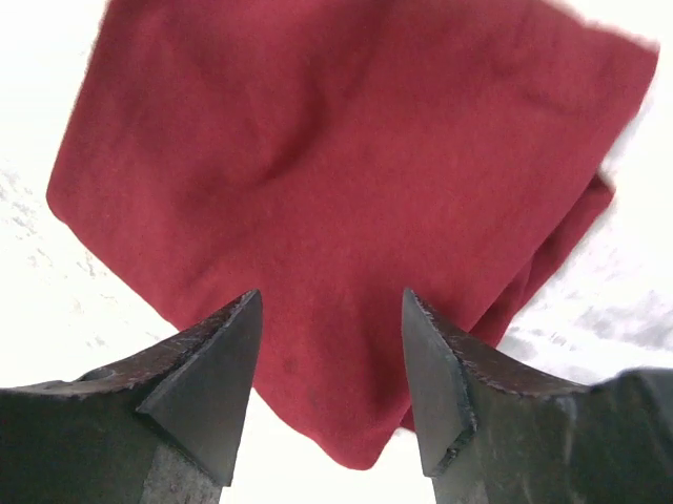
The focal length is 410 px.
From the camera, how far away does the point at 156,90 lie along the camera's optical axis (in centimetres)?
20.8

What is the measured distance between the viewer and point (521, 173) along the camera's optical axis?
0.526ft

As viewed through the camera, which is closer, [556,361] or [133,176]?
[556,361]

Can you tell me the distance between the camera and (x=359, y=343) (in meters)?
0.192

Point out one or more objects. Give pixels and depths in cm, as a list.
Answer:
- shirt (338,188): 18.9 cm

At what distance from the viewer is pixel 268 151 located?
0.187 metres

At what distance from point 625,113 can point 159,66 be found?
0.208 metres

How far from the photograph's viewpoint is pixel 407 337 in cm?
13.5

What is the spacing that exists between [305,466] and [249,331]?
0.541 feet

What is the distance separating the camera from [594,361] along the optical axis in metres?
0.186

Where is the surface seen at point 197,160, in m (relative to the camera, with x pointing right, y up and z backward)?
(-0.071, 0.043, -0.197)

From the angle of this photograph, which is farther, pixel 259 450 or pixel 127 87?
pixel 259 450

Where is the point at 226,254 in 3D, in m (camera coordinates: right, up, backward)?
(-0.058, -0.002, -0.201)

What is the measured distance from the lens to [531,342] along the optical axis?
19.4 centimetres

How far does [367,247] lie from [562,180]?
0.083m

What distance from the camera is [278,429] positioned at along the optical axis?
0.841ft

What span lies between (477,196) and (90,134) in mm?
201

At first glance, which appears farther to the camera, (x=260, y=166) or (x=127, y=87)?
(x=127, y=87)
